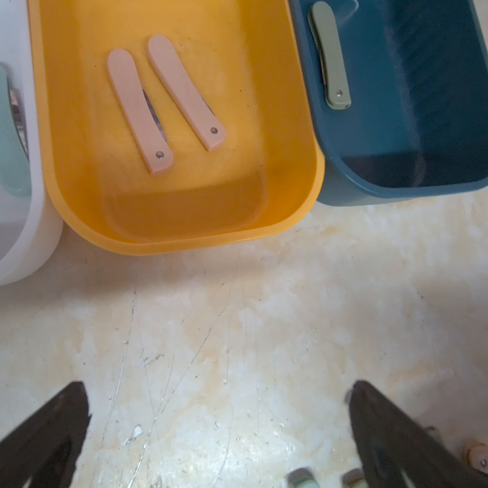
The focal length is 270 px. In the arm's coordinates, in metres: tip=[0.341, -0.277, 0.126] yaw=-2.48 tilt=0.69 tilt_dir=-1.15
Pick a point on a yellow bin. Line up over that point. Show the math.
Yellow bin: at (235, 194)
Spot straight below the gripper: (185, 345)
Gap right in the image ~ 0.039 m
Gap up in the image ~ 0.110 m
Image right, in the arm's axes = (cos(yaw), sin(yaw)) = (cos(-2.48), sin(-2.48)) = (-0.789, -0.614)
Image up, in the arm's axes = (-sin(yaw), cos(yaw)) = (0.614, -0.789)
Move = gap right * image right + gap up * image up = 0.039 * (-0.789, -0.614) + 0.110 * (0.614, -0.789) = (0.037, -0.111) m
Target = tip + move = (0.341, -0.277) + (0.037, -0.111) = (0.378, -0.388) m
Distance to move = sqrt(0.037**2 + (-0.111)**2) = 0.117 m
Lined up already (within 0.02 m)? 0.117 >= 0.02, so no
